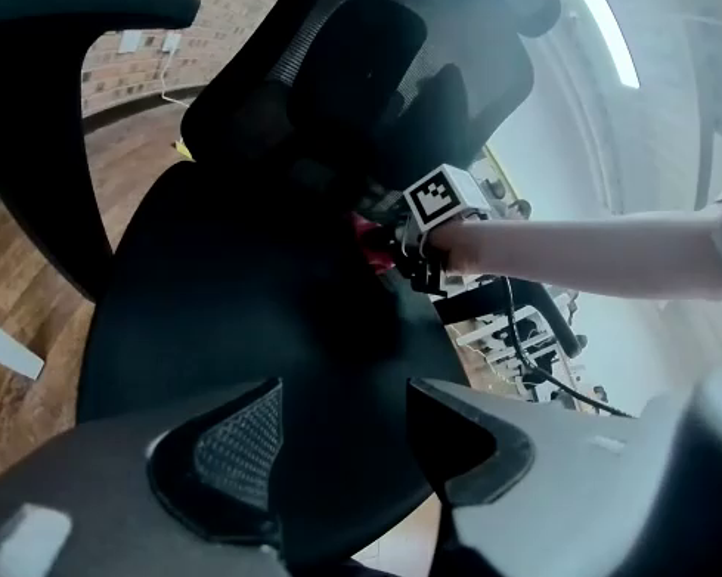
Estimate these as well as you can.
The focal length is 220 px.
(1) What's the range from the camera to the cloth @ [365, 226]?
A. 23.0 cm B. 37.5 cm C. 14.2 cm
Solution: B.
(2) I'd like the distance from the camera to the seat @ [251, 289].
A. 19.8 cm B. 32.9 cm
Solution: A.
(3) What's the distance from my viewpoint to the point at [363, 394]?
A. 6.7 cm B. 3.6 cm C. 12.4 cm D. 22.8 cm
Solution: D.
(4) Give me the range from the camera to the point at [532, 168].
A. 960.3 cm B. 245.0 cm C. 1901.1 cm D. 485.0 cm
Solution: B.
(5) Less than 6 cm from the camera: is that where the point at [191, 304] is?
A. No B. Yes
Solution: A.
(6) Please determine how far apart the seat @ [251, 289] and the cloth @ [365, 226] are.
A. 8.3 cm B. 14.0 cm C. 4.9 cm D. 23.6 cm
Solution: D.
